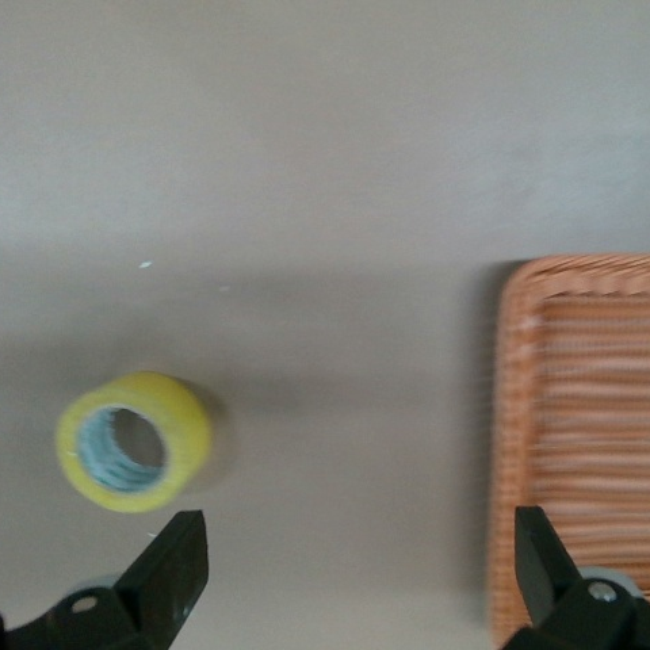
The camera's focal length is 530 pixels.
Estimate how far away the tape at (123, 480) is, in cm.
42.5
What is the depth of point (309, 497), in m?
0.466
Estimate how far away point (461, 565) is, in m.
0.470
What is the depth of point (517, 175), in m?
0.412
